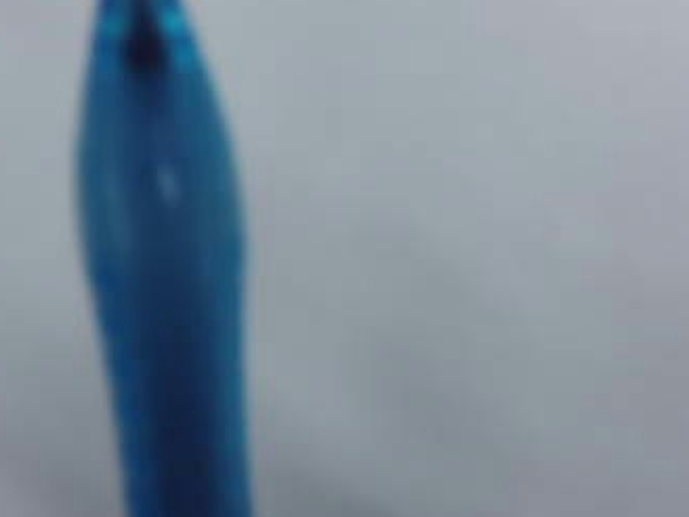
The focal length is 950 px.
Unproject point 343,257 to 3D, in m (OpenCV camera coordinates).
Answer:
(0.000, 0.000, 0.137)

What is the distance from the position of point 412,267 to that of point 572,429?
33 millimetres

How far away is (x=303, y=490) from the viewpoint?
0.472ft

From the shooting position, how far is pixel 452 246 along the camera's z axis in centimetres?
13.6

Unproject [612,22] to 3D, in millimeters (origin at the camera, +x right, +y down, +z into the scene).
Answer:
(36, -32, 129)

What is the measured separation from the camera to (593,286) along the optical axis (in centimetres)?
13.6

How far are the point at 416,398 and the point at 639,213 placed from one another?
41 mm

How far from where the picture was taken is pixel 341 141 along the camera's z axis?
0.438ft

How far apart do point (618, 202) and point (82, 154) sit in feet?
0.248

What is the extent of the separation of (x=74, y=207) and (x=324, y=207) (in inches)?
1.42

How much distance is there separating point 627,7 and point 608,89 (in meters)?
0.011

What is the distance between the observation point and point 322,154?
0.440ft

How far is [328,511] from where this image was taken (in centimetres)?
14.5

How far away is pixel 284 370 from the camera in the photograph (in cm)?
14.0

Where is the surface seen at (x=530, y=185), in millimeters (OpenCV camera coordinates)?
(26, -10, 134)

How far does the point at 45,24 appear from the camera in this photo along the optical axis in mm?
132

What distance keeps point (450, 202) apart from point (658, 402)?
4.2cm

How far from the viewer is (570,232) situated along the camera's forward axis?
5.31 inches
